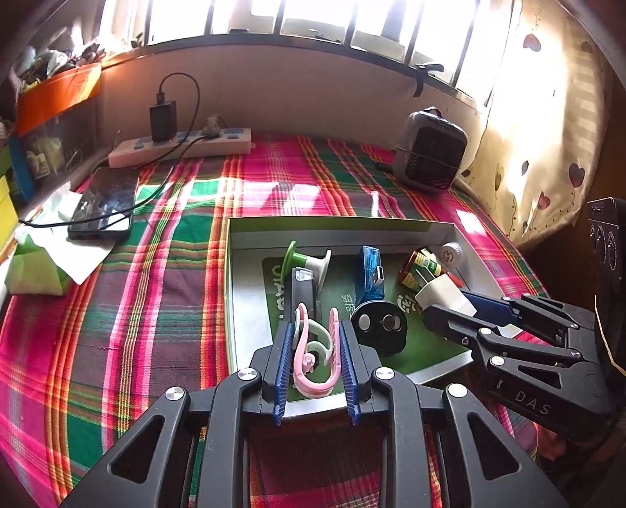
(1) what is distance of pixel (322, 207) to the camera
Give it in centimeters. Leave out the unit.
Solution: 27.6
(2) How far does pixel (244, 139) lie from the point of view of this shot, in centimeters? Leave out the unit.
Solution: 33.7
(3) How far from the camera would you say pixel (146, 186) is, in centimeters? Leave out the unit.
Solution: 25.5
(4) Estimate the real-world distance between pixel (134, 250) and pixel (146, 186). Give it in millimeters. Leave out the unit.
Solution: 129
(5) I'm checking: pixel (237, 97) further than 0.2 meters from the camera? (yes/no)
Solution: yes
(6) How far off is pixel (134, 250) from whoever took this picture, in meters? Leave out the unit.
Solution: 0.183
